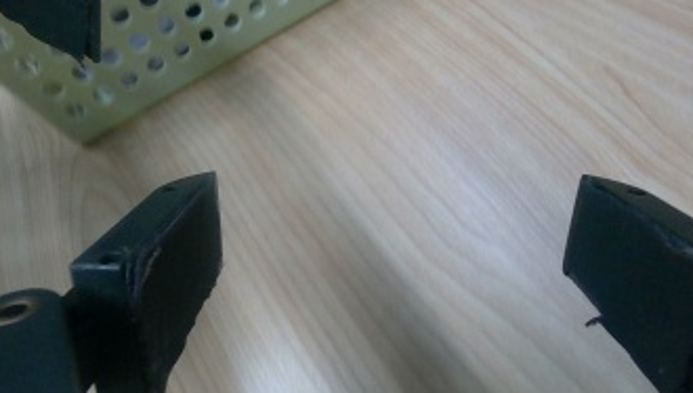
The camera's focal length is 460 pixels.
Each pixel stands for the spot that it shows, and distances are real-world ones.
Query: Please estimate how far pixel (257,368) lies from pixel (555,219).
Result: 0.120m
Query: Give me the range from the camera to pixel (202,270).
Result: 0.085m
Query: pixel (673,43) or pixel (555,219) nearer to camera
Result: pixel (555,219)
Query: Compare the depth of pixel (616,347) and pixel (675,274); which is closer to the camera?
Result: pixel (675,274)
Query: Estimate how far from the lens pixel (576,183) is.
Result: 0.173m
